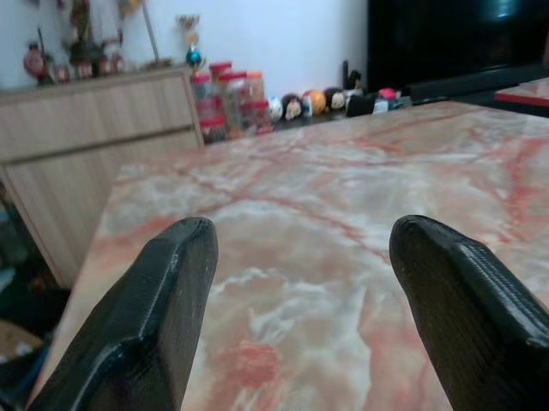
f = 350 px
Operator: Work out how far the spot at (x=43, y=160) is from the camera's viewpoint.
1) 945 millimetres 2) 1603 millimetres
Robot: 1
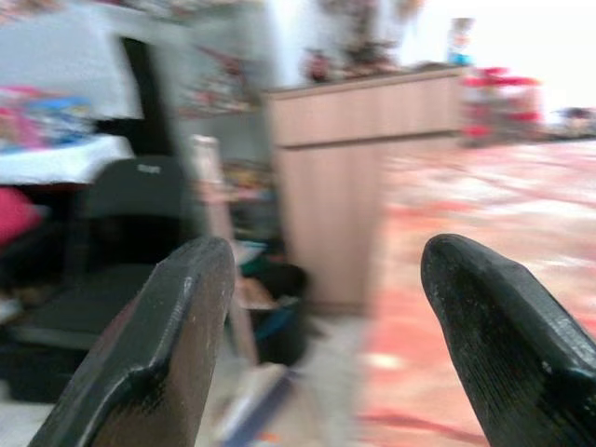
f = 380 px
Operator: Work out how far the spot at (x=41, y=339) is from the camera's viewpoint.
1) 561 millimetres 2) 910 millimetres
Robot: 2
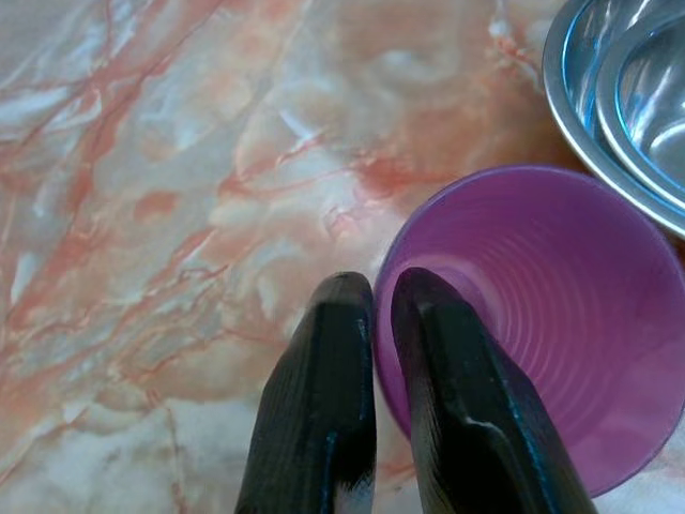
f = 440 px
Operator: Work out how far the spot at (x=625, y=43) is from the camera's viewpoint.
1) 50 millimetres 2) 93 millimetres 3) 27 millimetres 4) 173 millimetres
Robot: 4
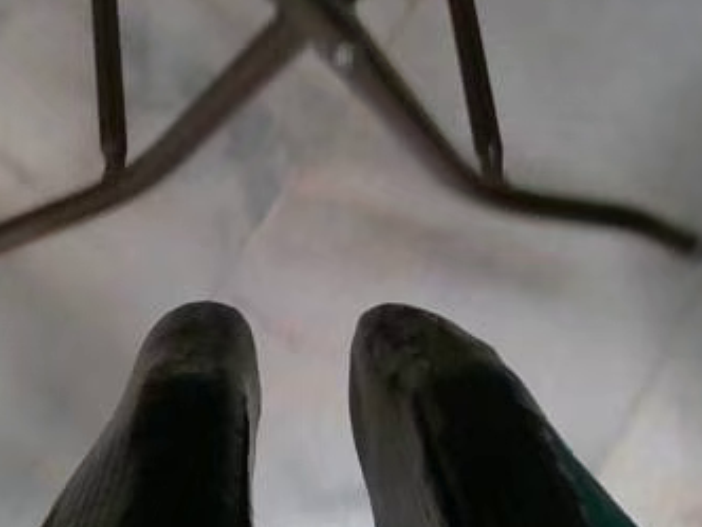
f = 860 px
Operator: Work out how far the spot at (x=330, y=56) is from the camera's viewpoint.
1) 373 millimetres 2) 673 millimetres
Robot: 1
